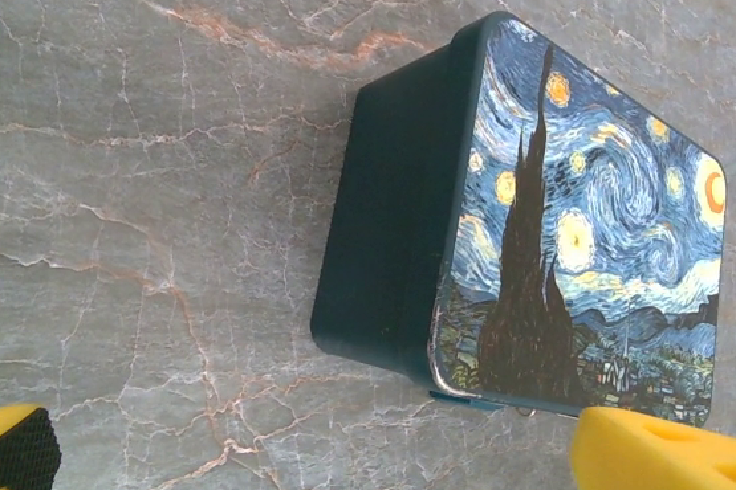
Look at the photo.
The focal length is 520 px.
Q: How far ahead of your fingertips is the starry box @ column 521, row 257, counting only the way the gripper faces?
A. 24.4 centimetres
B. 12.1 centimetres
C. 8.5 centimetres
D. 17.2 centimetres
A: C
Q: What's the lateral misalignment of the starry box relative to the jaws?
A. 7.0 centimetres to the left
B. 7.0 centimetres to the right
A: B
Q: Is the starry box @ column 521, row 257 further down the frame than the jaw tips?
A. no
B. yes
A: A
